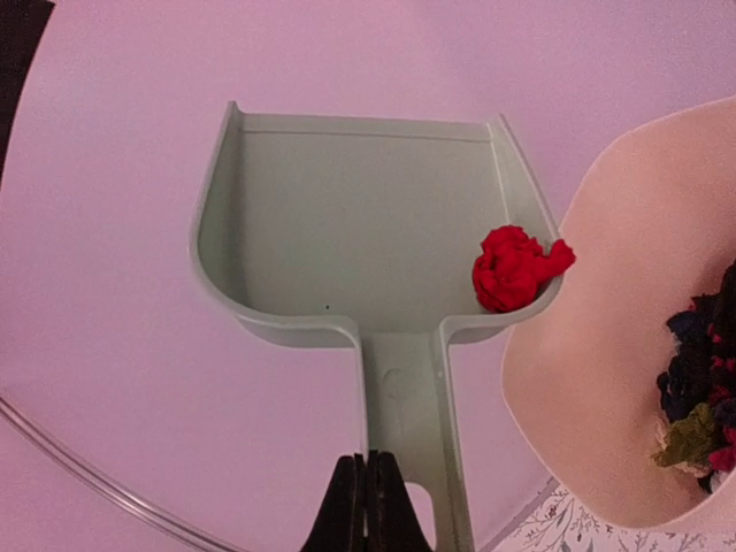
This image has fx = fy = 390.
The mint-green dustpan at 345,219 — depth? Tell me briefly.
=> The mint-green dustpan at 345,219 sits about 0.165 m away.
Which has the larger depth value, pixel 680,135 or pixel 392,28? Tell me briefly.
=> Pixel 392,28.
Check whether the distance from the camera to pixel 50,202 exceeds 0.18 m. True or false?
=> true
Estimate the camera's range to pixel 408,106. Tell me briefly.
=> Pixel 408,106 sits about 0.376 m away.
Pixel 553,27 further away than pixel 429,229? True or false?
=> true
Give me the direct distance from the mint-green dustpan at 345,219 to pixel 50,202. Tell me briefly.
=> Looks like 0.512 m.
